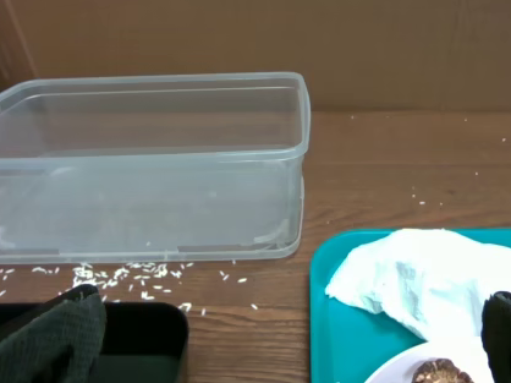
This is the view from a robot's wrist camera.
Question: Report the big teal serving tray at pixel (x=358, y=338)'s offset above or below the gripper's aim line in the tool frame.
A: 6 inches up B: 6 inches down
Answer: B

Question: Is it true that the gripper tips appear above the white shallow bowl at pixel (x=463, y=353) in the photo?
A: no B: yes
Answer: B

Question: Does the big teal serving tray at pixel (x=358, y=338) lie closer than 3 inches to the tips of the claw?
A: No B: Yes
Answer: A

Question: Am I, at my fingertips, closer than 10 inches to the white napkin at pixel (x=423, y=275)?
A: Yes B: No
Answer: A

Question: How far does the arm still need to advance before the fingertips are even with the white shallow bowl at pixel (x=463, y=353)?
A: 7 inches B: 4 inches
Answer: B

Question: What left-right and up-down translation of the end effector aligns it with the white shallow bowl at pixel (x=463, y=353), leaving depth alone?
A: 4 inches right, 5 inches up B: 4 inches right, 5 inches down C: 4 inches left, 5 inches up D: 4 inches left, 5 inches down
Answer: B

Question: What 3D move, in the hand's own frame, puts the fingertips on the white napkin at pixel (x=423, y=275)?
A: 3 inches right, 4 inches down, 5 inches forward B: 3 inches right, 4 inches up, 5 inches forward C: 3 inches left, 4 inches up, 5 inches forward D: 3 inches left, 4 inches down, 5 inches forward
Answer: A

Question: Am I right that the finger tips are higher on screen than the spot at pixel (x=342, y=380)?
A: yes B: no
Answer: A

